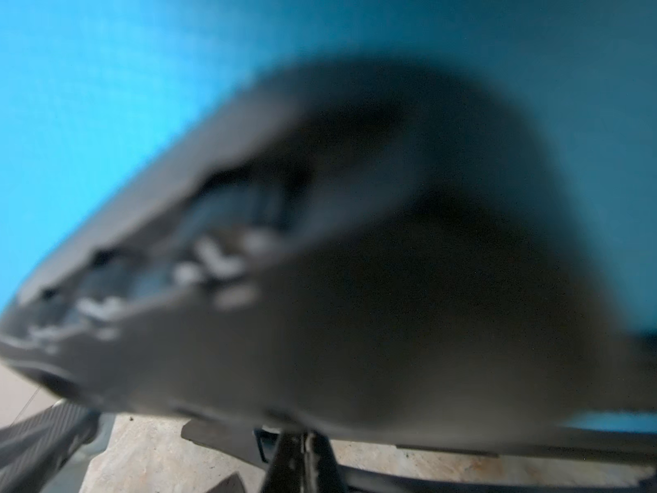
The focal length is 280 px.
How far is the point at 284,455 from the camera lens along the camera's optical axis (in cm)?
6.7

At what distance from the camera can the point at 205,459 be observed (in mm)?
203

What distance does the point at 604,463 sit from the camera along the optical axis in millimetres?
109

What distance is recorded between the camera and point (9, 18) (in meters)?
0.040

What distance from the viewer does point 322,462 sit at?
0.216 ft

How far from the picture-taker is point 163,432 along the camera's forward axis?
0.818 ft

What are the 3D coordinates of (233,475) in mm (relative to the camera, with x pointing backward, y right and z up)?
(-183, -68, -153)

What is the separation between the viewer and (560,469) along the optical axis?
0.114 m

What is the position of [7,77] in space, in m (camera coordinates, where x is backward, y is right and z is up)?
(-0.041, -0.053, 0.026)

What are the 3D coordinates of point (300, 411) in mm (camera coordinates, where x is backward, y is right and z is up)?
(-56, -6, -32)

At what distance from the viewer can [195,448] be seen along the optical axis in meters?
0.215

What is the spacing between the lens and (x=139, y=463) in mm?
241
